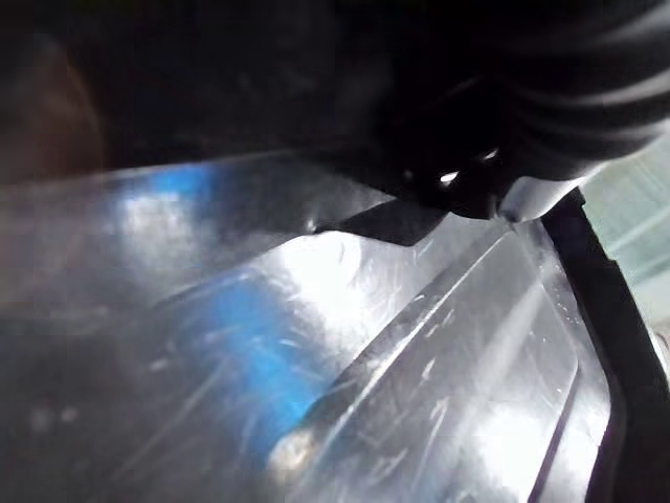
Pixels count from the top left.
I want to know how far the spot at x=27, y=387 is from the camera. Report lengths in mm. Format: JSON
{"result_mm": 45}
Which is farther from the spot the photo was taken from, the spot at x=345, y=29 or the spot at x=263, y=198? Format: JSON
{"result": "spot at x=345, y=29"}
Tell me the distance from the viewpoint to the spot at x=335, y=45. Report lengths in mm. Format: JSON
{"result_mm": 100}
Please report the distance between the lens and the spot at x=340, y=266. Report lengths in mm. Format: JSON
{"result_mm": 86}
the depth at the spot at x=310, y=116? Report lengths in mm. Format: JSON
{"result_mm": 82}
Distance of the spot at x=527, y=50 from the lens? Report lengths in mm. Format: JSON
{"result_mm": 61}
